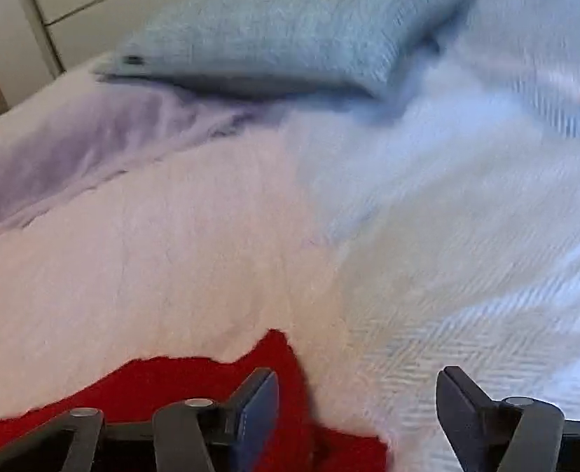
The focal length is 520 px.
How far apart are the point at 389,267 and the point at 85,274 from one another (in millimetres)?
283

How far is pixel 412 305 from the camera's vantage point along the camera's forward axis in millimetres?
256

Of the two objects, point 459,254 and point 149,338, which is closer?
point 459,254

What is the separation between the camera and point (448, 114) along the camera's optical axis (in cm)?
42.5

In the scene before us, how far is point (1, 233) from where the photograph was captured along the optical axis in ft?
1.938

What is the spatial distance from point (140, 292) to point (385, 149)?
227mm

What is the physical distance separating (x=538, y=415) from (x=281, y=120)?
48.8cm

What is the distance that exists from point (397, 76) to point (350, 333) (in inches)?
11.61

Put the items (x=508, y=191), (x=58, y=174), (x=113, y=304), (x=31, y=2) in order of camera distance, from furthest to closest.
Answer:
(x=31, y=2), (x=58, y=174), (x=113, y=304), (x=508, y=191)

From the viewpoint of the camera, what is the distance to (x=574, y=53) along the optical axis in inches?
17.05

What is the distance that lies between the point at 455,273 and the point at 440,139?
6.81 inches

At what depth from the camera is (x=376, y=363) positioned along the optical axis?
0.761ft

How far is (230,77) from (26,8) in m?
1.720

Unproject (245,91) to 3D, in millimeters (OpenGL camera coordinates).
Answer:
(-51, 157, -558)

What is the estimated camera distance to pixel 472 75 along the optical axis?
470mm

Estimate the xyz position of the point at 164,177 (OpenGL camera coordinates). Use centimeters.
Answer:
(-13.2, 6.1, -53.9)

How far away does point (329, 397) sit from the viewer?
0.741 ft

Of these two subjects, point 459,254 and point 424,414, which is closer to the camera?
point 424,414

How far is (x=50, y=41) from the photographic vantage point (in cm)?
184.8

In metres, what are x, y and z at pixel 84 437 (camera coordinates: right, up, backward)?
(-0.035, -0.033, -0.079)

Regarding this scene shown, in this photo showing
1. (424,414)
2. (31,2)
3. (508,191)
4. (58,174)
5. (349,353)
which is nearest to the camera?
(424,414)

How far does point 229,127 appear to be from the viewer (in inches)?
22.53

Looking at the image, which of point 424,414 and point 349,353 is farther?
point 349,353
